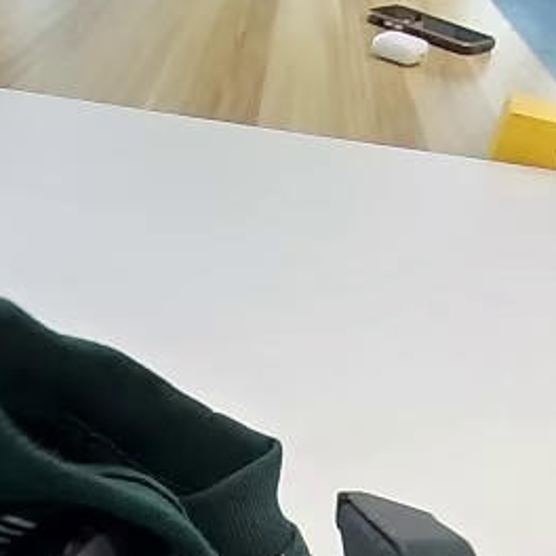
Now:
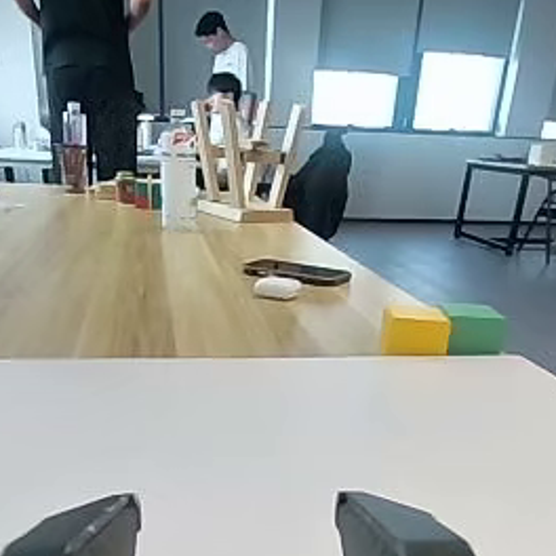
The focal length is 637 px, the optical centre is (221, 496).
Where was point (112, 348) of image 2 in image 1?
[189, 101]
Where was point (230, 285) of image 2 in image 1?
[346, 35]
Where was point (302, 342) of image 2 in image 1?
[404, 124]
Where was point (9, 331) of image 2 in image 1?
[87, 63]
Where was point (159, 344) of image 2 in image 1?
[242, 103]
